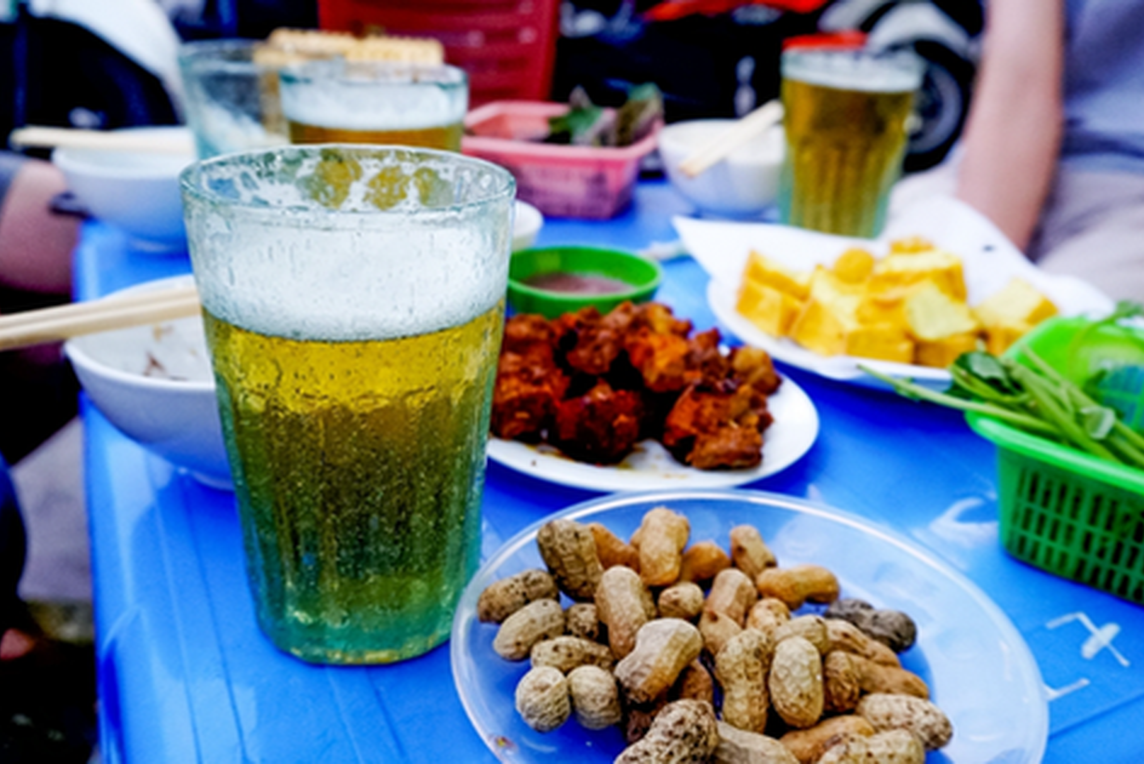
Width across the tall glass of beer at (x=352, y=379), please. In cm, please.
7.4 centimetres
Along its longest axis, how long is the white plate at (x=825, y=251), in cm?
23.6 centimetres
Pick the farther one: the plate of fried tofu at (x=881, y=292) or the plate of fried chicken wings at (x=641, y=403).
The plate of fried tofu
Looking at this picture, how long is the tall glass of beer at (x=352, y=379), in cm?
13.9 centimetres
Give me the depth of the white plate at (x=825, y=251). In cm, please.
59.6 centimetres
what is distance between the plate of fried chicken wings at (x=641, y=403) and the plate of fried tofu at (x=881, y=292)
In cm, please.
16.8 centimetres
